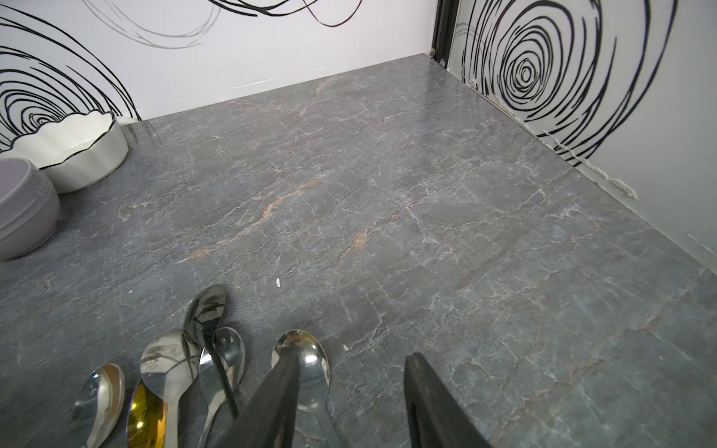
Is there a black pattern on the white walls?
Yes, there are black swirling lines on the white walls.

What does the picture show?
Several spoons lie on a grey marbled surface near two bowls, with black swirling line patterns on the white walls behind and dark gripper fingers at the bottom edge.

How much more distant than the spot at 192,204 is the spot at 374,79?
15.5cm

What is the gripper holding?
The gripper doesn't appear to be holding anything.

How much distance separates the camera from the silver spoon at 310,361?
18.3cm

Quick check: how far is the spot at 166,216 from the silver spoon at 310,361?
24.2cm

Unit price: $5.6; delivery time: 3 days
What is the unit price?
$5.6

